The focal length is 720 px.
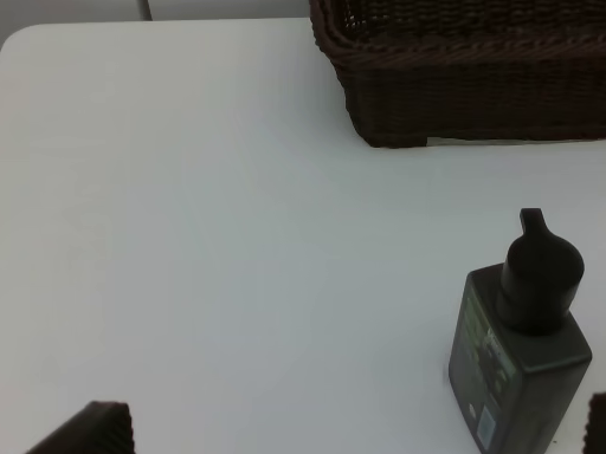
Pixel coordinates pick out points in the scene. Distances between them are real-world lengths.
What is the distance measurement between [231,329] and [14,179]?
21.4 centimetres

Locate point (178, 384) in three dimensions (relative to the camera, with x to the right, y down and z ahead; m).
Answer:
(-0.073, 0.092, 0.424)

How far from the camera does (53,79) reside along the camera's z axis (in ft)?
2.029

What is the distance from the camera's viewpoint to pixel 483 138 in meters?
0.542

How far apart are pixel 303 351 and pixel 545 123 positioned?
251mm

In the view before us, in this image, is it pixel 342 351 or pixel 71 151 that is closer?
pixel 342 351

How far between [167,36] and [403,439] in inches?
16.74

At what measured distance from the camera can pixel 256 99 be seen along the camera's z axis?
0.593 m

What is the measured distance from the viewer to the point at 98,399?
0.420 metres

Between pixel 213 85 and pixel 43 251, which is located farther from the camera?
pixel 213 85

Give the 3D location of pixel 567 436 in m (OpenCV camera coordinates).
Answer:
(0.146, 0.116, 0.393)

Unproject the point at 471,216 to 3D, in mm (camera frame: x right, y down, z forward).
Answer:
(118, -7, 500)

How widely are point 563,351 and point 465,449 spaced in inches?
4.14

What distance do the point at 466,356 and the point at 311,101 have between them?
28.7 cm

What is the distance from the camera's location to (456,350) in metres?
0.391

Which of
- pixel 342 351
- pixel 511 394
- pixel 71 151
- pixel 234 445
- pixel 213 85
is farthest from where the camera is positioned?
pixel 213 85

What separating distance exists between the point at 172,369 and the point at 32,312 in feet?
0.333

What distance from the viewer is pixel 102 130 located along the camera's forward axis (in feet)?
1.880

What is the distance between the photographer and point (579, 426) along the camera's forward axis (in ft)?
1.300

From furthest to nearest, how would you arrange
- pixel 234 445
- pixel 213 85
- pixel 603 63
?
pixel 213 85 > pixel 603 63 > pixel 234 445

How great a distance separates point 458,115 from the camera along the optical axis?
519 mm

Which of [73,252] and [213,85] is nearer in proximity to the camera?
[73,252]

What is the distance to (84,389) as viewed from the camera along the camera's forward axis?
425mm
